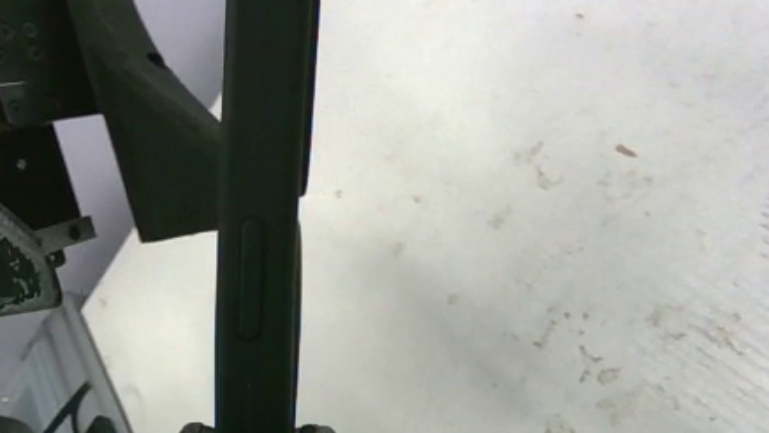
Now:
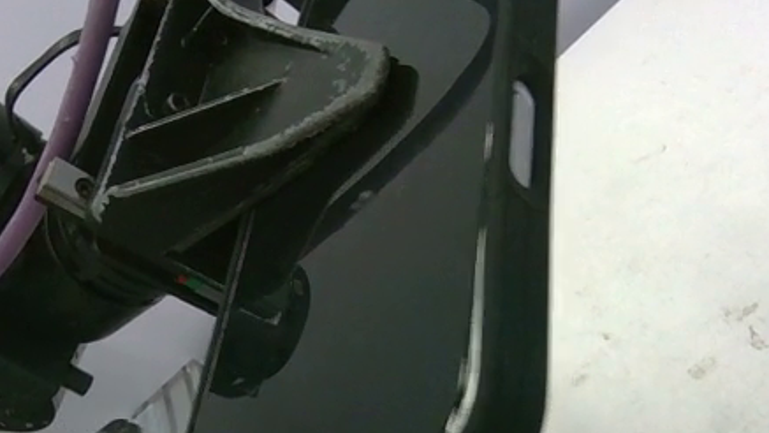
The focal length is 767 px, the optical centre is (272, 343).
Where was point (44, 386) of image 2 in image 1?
moved
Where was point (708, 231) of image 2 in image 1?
[495, 70]
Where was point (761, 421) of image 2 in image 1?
[551, 262]
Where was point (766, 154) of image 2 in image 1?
out of view
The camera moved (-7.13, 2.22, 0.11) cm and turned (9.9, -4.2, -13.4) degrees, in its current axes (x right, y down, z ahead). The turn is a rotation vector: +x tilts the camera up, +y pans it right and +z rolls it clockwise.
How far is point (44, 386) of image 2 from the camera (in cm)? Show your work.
Match in image 1: it moved, so can't triangulate
Estimated depth: about 30.5 cm
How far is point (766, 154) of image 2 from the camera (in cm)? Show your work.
Match in image 1: out of view, so can't triangulate
Estimated depth: about 45.4 cm
